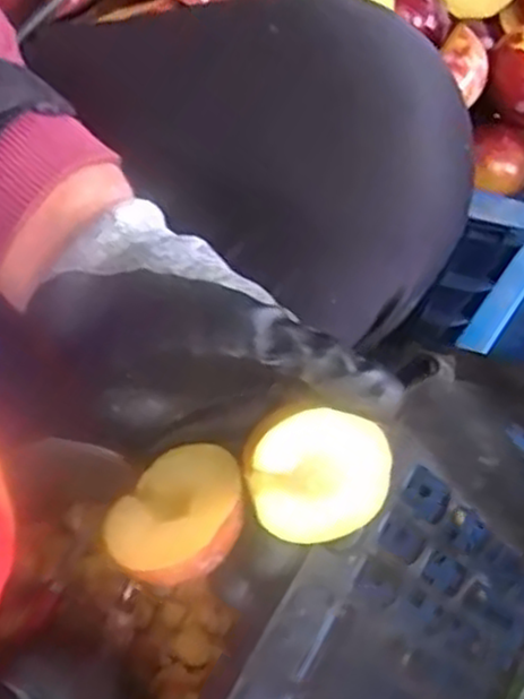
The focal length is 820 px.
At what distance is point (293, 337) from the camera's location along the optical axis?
26.8cm

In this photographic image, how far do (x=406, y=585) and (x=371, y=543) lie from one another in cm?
5.2

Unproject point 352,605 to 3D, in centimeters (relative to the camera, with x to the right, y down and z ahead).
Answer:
(4.5, 12.7, 39.4)

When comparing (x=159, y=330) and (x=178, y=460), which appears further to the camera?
(x=178, y=460)

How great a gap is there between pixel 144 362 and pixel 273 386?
0.153 feet

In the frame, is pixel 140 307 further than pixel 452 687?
No

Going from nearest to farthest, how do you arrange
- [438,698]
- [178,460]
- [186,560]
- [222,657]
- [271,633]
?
1. [186,560]
2. [178,460]
3. [271,633]
4. [438,698]
5. [222,657]

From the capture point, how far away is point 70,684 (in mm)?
531

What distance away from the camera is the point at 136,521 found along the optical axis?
0.945 feet

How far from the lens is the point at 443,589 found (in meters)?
0.450

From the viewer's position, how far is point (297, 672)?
376 millimetres

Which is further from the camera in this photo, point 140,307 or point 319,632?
point 319,632

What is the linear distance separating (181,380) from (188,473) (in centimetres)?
3.9

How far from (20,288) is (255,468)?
0.355 feet

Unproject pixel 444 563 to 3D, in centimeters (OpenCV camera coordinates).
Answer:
(10.1, 11.9, 44.2)

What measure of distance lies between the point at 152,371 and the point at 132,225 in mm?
50

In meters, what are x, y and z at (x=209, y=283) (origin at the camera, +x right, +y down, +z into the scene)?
(-0.017, -0.021, 0.272)

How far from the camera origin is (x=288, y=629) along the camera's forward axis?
1.191ft

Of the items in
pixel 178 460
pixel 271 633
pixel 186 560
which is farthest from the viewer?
pixel 271 633

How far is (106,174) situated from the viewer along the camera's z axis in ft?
1.013

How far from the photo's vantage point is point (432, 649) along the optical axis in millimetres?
456

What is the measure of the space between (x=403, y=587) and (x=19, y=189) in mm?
273

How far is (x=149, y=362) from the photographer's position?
0.931ft
